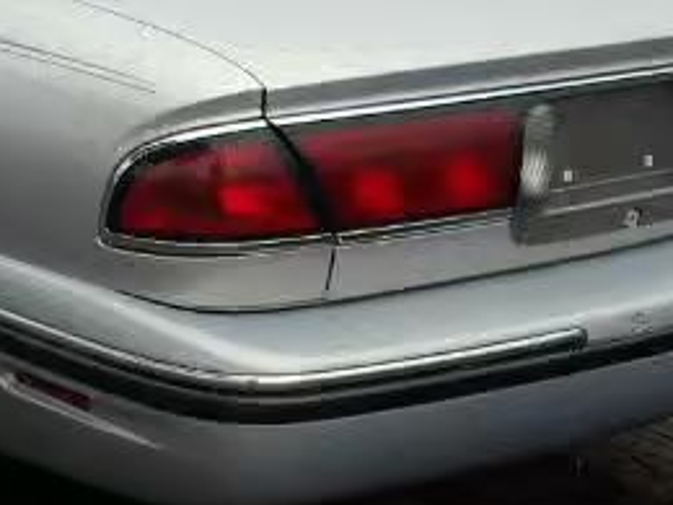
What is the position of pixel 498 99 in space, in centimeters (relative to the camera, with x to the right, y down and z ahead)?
(24, -22, 241)

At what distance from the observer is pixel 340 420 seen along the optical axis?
2.26m

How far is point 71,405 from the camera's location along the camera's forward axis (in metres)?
2.40

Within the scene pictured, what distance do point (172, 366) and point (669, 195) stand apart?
0.92 m

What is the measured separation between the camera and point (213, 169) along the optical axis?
2.22 metres

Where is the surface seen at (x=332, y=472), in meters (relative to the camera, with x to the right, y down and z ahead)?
(-0.01, 0.31, 2.31)

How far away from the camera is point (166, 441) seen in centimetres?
228

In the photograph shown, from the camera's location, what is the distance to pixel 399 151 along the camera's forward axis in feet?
7.62

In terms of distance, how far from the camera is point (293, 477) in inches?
90.1

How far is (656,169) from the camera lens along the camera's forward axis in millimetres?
2654

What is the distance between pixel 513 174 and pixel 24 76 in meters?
0.75

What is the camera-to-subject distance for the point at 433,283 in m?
2.40

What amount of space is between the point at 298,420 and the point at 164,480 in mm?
244

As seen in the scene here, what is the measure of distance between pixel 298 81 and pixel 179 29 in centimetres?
21

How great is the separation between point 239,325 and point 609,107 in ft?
2.31

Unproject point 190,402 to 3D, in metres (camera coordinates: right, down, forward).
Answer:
(-0.20, 0.21, 2.23)

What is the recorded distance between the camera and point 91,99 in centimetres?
229

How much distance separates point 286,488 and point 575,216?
637 mm
